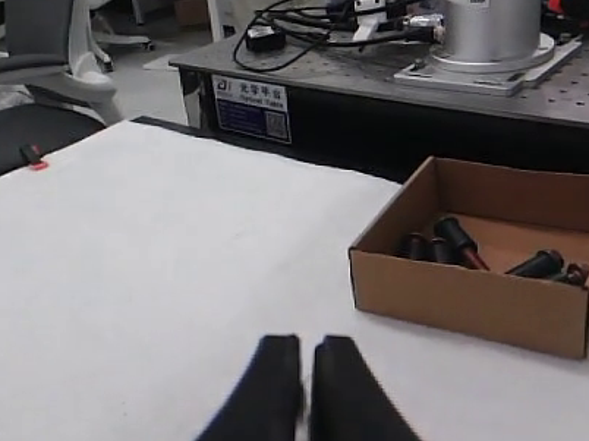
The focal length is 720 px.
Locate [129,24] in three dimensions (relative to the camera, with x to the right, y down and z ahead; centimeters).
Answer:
(-118.4, -141.2, 513.7)

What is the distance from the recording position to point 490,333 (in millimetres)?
448

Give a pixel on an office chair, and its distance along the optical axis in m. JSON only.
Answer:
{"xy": [15, 60], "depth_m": 1.511}

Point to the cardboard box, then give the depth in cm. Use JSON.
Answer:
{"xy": [468, 302], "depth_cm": 44.5}

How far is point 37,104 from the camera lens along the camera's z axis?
2020mm

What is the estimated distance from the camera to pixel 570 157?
0.603 m

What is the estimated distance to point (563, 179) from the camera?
0.530m

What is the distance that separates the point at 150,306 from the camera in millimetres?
529

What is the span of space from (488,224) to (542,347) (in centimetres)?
15.3

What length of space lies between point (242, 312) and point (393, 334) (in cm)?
11.0

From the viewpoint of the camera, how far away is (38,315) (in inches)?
21.13

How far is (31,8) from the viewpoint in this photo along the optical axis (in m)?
1.760

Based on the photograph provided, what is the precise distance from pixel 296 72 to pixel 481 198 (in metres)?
0.312

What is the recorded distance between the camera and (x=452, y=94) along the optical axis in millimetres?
681

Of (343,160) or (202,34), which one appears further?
(202,34)

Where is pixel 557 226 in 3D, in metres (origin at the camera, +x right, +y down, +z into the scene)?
(0.201, 0.004, 0.549)

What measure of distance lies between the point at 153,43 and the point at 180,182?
13.664 ft

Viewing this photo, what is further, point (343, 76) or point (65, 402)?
point (343, 76)

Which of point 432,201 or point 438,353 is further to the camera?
point 432,201
